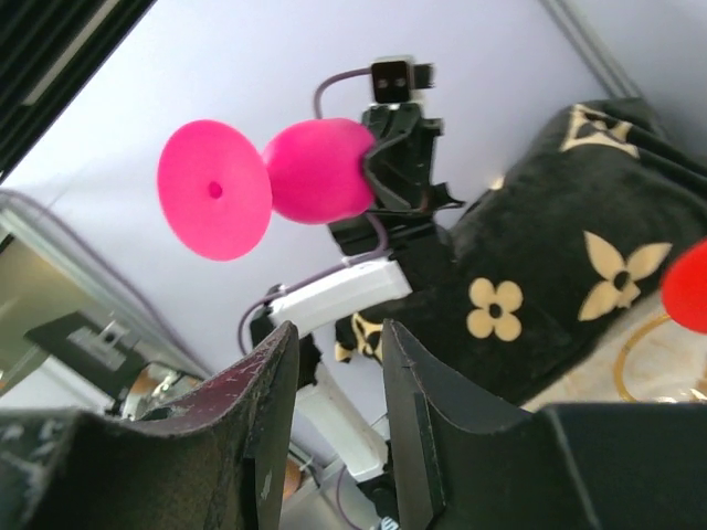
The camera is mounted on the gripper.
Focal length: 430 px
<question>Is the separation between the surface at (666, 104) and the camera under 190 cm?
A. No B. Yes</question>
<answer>B</answer>
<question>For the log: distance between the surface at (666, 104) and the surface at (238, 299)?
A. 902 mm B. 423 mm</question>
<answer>A</answer>
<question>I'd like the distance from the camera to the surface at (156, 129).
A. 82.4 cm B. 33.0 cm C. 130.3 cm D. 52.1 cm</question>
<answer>A</answer>
